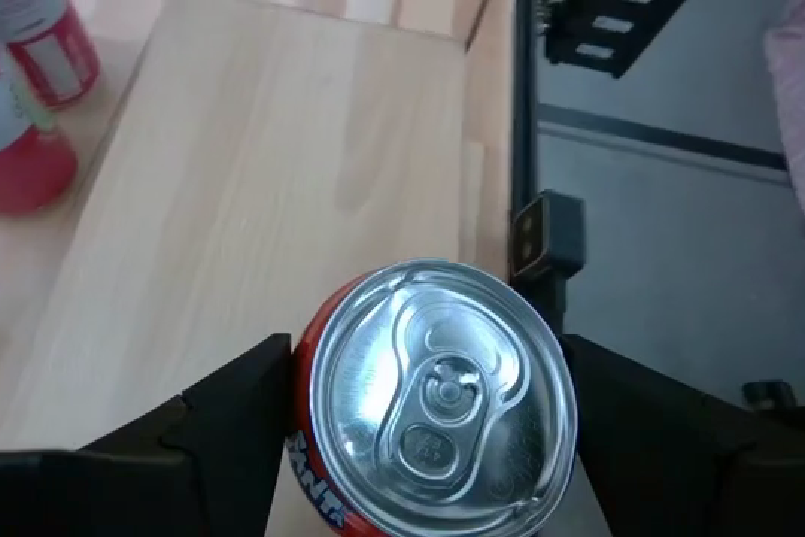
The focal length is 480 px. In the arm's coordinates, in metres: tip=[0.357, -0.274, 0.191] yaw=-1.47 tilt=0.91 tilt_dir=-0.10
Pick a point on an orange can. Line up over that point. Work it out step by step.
Orange can: pixel (431, 403)
Spot straight below the gripper: (426, 359)
Gap right in the image ~ -0.001 m
Gap up in the image ~ -0.013 m
Image right, in the arm's axes = (cos(yaw), sin(yaw)) = (cos(-1.47), sin(-1.47)) = (0.101, -0.995)
Image up, in the arm's axes = (-sin(yaw), cos(yaw)) = (0.995, 0.101)
Move = gap right * image right + gap up * image up = -0.001 * (0.101, -0.995) + (-0.013) * (0.995, 0.101) = (-0.013, 0.000) m
Target = tip + move = (0.357, -0.274) + (-0.013, 0.000) = (0.344, -0.274) m
Distance to move = sqrt((-0.013)**2 + 0.000**2) = 0.013 m
Lined up before the move (within 0.02 m)? 0.013 < 0.02, so yes
